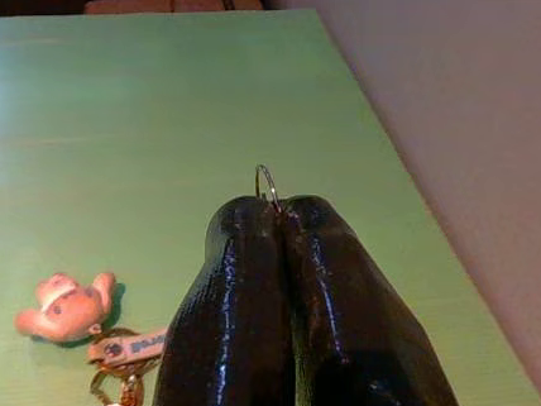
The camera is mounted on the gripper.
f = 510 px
point (41, 364) distance from lens	25.3cm
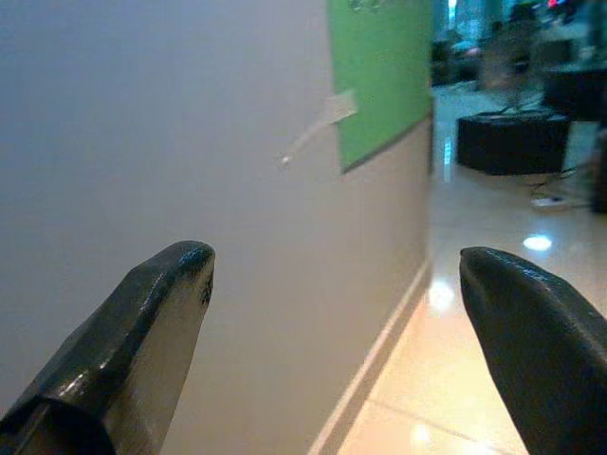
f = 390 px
the small blurred white hook near (319, 128) distance from lens	60.0cm
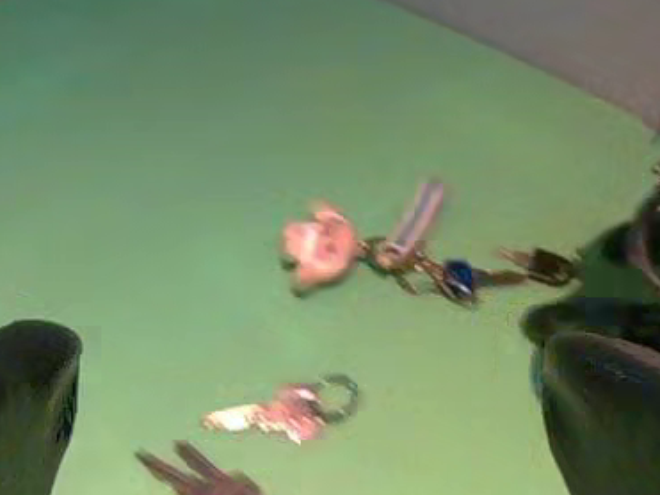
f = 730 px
point (621, 56) distance from lens	47.0cm
